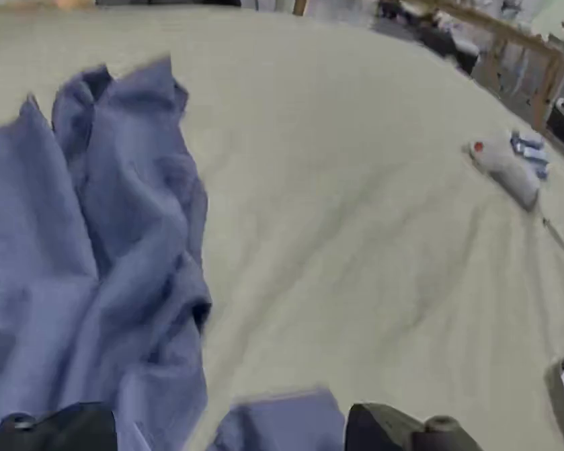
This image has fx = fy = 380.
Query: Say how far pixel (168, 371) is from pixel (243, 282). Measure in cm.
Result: 8.0
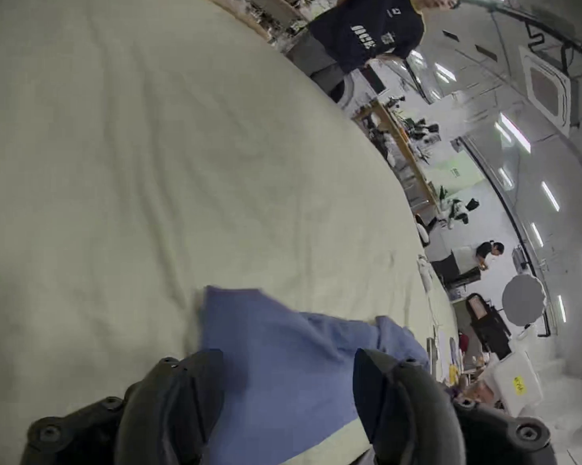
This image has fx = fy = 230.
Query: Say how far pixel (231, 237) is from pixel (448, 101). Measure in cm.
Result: 765.2
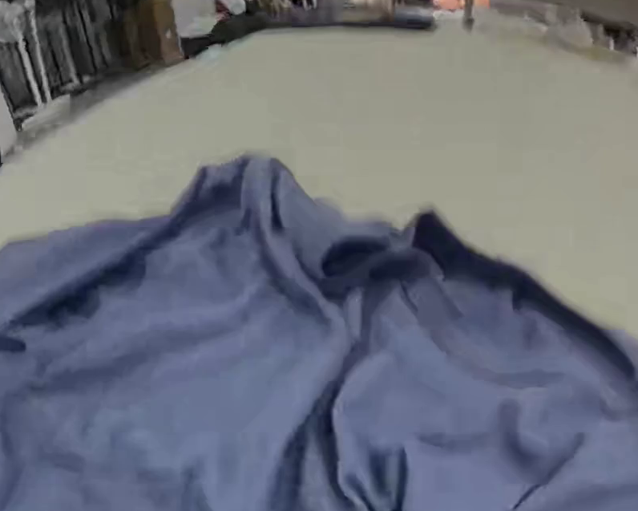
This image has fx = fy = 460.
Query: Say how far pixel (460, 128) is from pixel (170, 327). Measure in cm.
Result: 34.5
